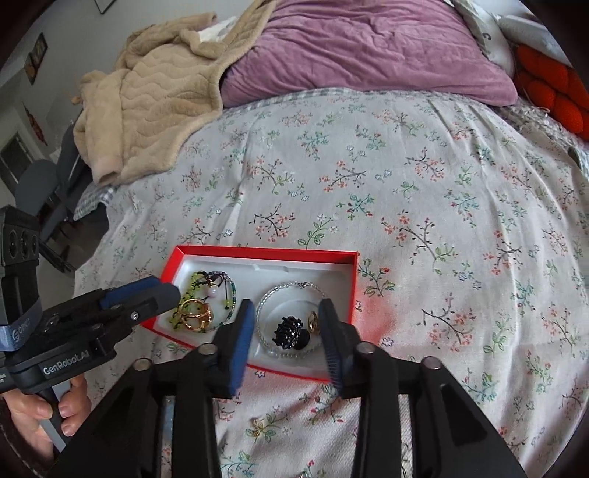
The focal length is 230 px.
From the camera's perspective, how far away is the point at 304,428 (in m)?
0.136

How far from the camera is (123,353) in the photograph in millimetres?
213

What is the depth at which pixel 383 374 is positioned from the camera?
0.203 ft

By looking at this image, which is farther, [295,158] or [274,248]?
[295,158]

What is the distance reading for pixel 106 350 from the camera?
88 millimetres

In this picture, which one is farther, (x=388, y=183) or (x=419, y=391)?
(x=388, y=183)

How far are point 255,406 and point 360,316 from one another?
12.0 cm

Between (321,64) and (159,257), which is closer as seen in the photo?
(159,257)

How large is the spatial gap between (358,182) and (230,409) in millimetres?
281

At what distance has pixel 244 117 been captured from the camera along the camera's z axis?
39.7 cm

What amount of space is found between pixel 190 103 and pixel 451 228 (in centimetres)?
63.4

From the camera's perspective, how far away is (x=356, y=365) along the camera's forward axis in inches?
2.86

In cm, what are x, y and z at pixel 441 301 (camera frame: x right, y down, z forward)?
(13.4, 4.6, 16.2)

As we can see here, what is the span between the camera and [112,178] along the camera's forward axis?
542mm

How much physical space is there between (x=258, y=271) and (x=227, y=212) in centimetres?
13.4

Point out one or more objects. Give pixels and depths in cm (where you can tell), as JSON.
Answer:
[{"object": "beige blanket", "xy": [147, 103], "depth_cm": 52.3}, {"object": "loose gold earring", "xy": [257, 427], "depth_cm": 14.6}, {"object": "clear bead bracelet", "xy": [281, 287]}, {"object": "grey chair", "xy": [41, 191]}, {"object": "small gold ring", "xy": [313, 319]}, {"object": "purple pillow", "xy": [368, 48]}]

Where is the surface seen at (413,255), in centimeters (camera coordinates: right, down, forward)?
(11.8, 0.6, 19.2)

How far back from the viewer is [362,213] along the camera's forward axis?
0.769 feet
